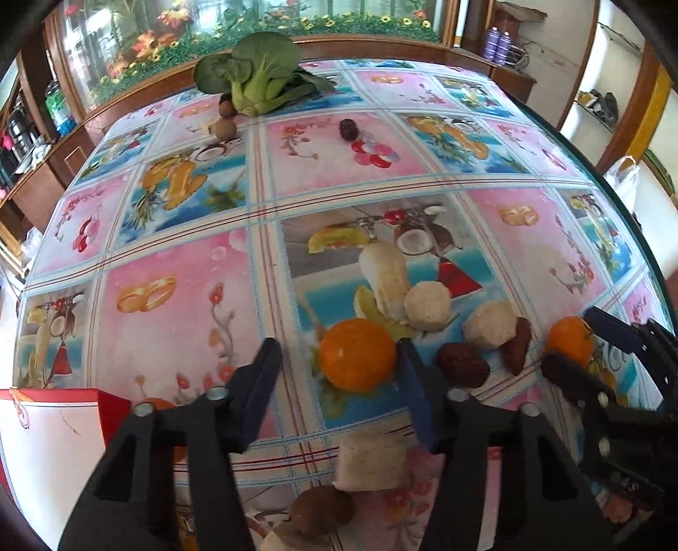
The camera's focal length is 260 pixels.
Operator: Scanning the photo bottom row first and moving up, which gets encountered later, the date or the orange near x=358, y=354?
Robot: the date
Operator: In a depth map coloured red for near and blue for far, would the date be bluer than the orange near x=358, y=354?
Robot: yes
